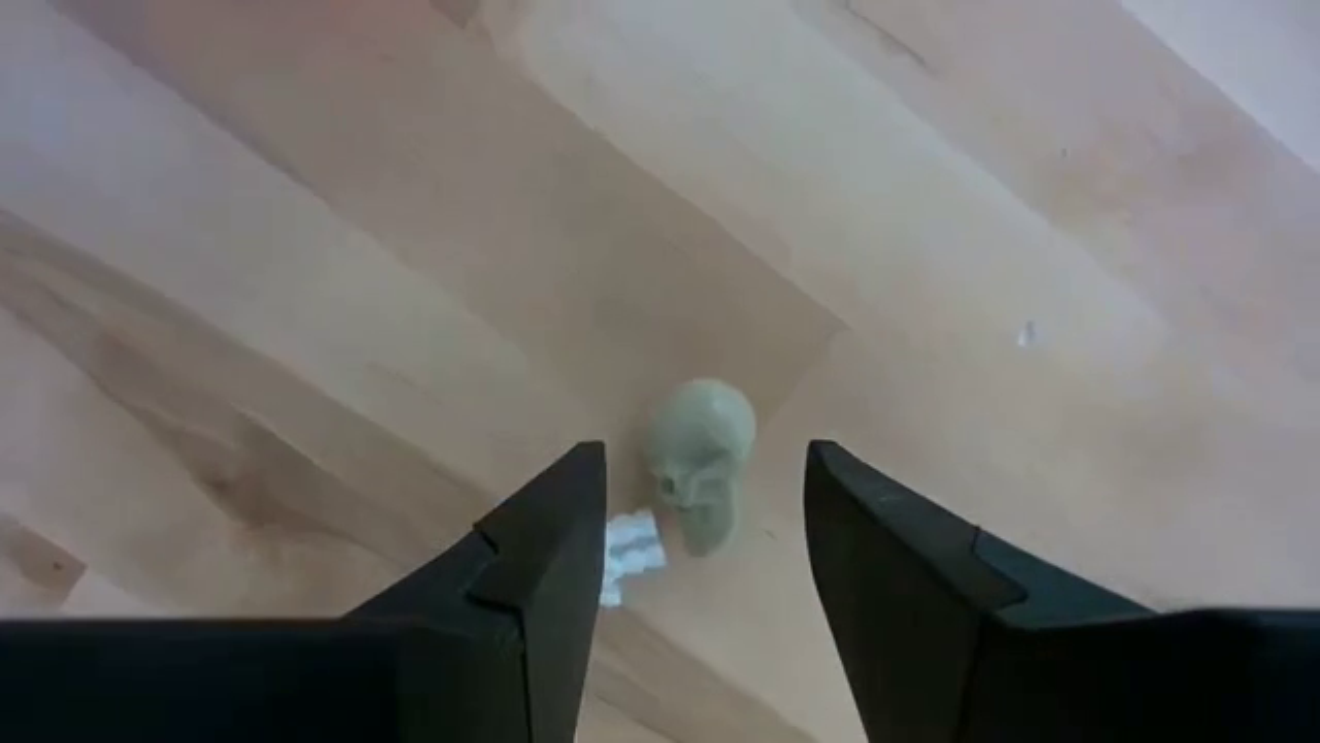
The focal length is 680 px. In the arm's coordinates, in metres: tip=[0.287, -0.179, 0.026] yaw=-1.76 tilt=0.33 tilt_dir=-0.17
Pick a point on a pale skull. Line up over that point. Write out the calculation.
Pale skull: at (702, 430)
Going straight down, the gripper lands at: (708, 453)
Offset right in the picture ≈ -0.002 m
Offset up in the picture ≈ 0.005 m
Picture right, in the arm's axes = (cos(yaw), sin(yaw)) = (cos(-1.76), sin(-1.76)) = (-0.188, -0.982)
Picture up, in the arm's axes = (-sin(yaw), cos(yaw)) = (0.982, -0.188)
Move = offset right × picture right + offset up × picture up = -0.002 × (-0.188, -0.982) + 0.005 × (0.982, -0.188) = (0.005, 0.001) m
Target = tip + move = (0.287, -0.179) + (0.005, 0.001) = (0.292, -0.178) m
Distance to move = √(0.005² + 0.001²) = 0.005 m
Lined up before the move (within 0.02 m)? 0.005 < 0.02, so yes
